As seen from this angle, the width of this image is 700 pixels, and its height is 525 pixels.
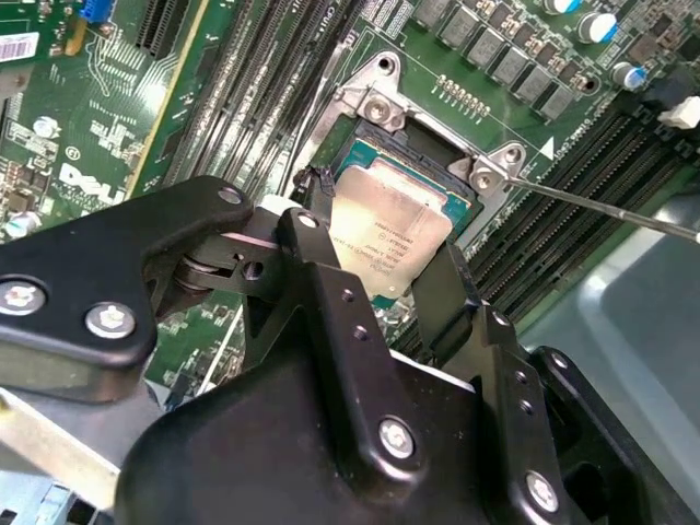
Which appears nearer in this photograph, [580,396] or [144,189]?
[580,396]

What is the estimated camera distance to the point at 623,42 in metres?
0.139

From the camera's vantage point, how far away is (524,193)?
0.548 ft

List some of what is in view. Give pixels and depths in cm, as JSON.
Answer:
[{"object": "cpu", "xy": [399, 219], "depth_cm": 15.0}, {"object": "thin metal lever", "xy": [613, 209], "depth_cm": 11.4}]

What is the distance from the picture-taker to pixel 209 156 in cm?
15.9

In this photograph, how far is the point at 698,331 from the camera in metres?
0.140

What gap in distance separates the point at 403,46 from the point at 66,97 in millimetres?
119

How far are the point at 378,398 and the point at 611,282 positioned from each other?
15.3cm

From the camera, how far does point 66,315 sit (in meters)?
0.059

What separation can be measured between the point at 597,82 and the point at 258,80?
115mm

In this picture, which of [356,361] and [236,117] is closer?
[356,361]

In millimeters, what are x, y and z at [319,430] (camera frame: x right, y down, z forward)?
(-4, 26, 66)

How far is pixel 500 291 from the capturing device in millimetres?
188

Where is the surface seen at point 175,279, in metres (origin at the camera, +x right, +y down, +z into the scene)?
(-0.041, 0.005, 0.102)

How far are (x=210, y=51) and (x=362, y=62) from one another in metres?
0.049

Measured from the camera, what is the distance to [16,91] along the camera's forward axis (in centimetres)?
12.7

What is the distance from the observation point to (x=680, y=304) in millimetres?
150

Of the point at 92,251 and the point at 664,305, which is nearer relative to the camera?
the point at 92,251
